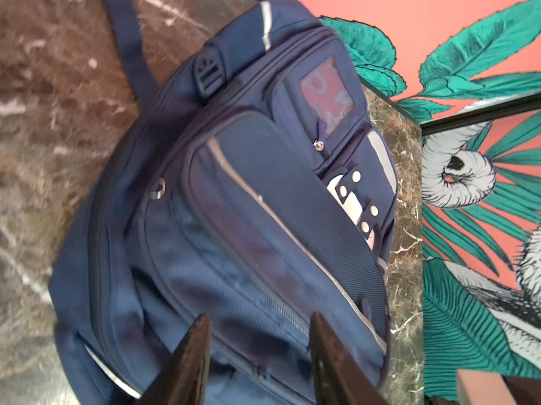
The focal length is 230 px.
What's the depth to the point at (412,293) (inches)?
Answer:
Looks like 23.4 inches.
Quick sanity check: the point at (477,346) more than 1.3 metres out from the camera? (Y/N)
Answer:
N
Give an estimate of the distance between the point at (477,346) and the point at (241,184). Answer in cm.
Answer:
I get 78.1 centimetres.
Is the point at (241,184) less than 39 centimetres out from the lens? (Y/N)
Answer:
Y
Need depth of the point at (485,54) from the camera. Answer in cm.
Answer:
45.9 centimetres from the camera.
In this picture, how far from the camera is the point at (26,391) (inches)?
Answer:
Roughly 6.6 inches from the viewpoint.
